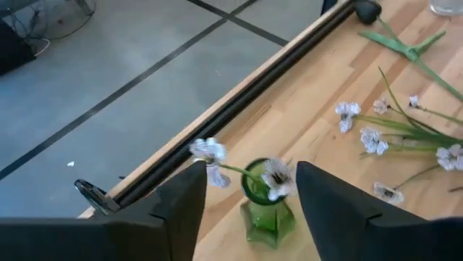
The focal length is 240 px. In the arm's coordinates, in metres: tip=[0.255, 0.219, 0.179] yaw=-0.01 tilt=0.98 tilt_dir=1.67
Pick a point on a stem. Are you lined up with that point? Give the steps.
Stem: pixel (396, 188)
Spot straight below the gripper: (270, 246)
Gap right in the picture ≈ 0.153 m
Gap up in the picture ≈ 0.061 m
Picture right, in the arm's axes = (cos(yaw), sin(yaw)) = (cos(-0.01), sin(-0.01)) = (1.000, -0.010)
Picture up, in the arm's axes = (-sin(yaw), cos(yaw)) = (0.010, 1.000)
Move = gap right * picture right + gap up * picture up = 0.153 * (1.000, -0.010) + 0.061 * (0.010, 1.000) = (0.154, 0.059) m
Target = tip + move = (0.255, 0.219) + (0.154, 0.059) = (0.409, 0.278) m
Length of the move = sqrt(0.154^2 + 0.059^2) = 0.165 m
Lined up (within 0.02 m)? 0.165 >= 0.02, so no
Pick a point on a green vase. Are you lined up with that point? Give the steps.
Green vase: pixel (268, 214)
Spot straight below the gripper: (270, 246)
Gap right in the picture ≈ 0.002 m
Gap up in the picture ≈ 0.015 m
Picture right, in the arm's axes = (cos(yaw), sin(yaw)) = (cos(-0.01), sin(-0.01)) = (1.000, -0.010)
Picture up, in the arm's axes = (-sin(yaw), cos(yaw)) = (0.010, 1.000)
Move = gap right * picture right + gap up * picture up = 0.002 * (1.000, -0.010) + 0.015 * (0.010, 1.000) = (0.002, 0.015) m
Target = tip + move = (0.255, 0.219) + (0.002, 0.015) = (0.257, 0.234) m
Length of the move = sqrt(0.002^2 + 0.015^2) = 0.015 m
Lined up (within 0.02 m)? 0.015 < 0.02, so yes
